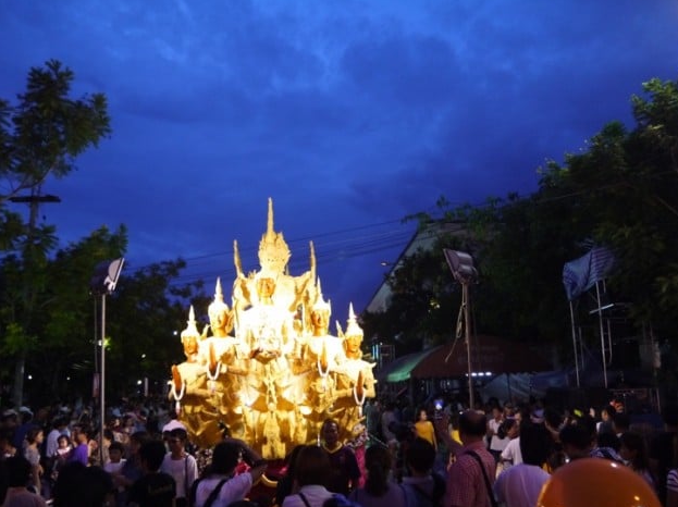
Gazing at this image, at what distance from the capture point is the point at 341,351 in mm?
11032

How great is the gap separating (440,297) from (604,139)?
1686 cm

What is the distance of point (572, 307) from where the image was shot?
20.2 meters

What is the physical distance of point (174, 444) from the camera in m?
7.34

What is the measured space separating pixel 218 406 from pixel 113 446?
1759mm

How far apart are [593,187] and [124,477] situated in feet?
44.5

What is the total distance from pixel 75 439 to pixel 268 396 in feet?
12.0

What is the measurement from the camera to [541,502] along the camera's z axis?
2.02 metres

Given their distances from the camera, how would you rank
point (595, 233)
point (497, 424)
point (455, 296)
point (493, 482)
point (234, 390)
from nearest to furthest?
point (493, 482)
point (234, 390)
point (497, 424)
point (595, 233)
point (455, 296)

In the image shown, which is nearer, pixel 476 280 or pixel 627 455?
pixel 627 455

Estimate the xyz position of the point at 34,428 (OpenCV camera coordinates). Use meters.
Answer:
(-5.06, 2.90, 11.69)

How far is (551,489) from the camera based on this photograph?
2.02 m

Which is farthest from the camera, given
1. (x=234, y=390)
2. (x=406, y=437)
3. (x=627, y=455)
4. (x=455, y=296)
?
(x=455, y=296)

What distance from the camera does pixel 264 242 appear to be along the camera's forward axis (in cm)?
1180

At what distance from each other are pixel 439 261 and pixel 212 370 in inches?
1027

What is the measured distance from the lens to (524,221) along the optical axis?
24.1 m

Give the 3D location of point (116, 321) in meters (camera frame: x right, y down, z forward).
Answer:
(-9.78, 3.00, 31.09)

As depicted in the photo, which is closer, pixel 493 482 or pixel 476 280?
pixel 493 482

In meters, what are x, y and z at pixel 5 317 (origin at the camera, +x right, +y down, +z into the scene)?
(-10.17, 1.95, 21.55)

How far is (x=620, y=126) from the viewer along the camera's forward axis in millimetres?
19997

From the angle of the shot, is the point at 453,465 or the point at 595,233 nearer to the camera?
the point at 453,465

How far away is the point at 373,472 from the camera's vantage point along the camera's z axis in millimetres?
4930

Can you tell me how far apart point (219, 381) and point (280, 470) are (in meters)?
1.60
